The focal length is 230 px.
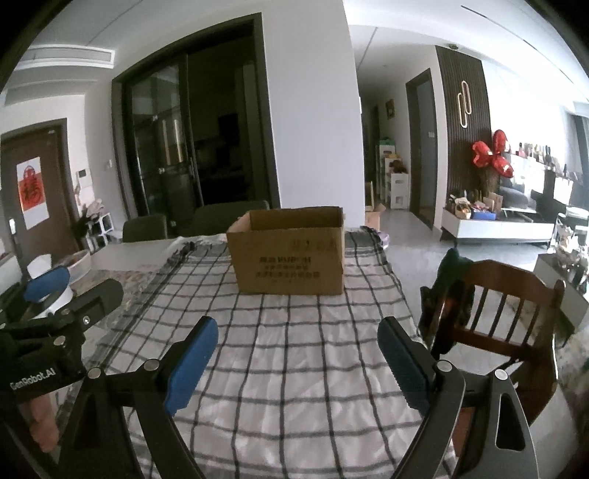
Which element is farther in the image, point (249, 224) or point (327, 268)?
point (249, 224)

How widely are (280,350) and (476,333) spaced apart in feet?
1.52

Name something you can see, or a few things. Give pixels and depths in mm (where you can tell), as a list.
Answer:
- box [289,250]: 428 mm
- wooden chair [508,277]

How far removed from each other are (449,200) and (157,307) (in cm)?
260.8

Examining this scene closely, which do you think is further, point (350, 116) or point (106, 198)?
point (106, 198)

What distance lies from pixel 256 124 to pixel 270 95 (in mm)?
263

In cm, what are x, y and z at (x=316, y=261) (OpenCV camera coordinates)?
(3.4, 1.4, 42.9)

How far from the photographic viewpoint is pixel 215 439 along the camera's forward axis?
7.94 inches

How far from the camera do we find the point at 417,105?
2.49m

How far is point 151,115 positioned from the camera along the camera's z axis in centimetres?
141.4

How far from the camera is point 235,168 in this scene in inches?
65.90

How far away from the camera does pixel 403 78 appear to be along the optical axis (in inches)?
95.51

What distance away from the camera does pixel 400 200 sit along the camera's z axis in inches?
131.14

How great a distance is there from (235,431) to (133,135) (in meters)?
2.32

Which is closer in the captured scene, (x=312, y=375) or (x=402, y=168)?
(x=312, y=375)

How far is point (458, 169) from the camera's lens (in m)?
1.90

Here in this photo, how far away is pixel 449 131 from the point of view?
1743mm

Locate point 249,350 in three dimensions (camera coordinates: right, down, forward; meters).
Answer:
(-0.081, 0.161, 0.350)
